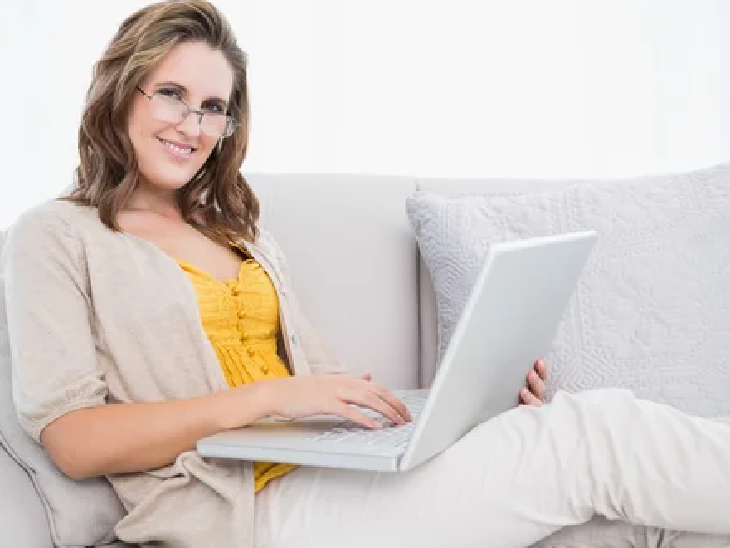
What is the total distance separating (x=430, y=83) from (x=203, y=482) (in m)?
2.30

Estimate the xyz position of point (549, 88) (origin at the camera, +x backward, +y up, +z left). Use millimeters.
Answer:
(-3414, 619, -619)

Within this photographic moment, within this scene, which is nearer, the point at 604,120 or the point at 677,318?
the point at 677,318

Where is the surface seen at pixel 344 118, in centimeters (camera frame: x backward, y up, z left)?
(-341, 52, 7)

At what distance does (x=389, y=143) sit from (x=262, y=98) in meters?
0.45

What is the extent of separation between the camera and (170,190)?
70.1 inches

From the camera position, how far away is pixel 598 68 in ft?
11.2

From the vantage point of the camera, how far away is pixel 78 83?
135 inches

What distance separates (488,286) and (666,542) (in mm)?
512

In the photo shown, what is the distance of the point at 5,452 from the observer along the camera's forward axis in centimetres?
141

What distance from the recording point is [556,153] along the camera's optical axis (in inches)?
135

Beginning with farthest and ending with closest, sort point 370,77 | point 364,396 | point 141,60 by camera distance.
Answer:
1. point 370,77
2. point 141,60
3. point 364,396

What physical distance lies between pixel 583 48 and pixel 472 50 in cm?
37

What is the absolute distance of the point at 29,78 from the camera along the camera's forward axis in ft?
11.2

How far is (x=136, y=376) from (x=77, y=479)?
168mm

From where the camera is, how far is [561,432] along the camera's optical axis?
1.29 meters

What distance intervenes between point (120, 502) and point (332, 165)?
2.08 m

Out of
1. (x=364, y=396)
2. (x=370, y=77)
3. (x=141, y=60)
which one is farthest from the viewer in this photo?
(x=370, y=77)

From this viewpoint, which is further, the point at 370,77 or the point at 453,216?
the point at 370,77

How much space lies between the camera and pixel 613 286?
1714mm

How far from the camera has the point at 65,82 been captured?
134 inches

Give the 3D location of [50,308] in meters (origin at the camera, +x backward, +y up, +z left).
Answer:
(-1.38, -0.05, 0.43)

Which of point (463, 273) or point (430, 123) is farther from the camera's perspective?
point (430, 123)
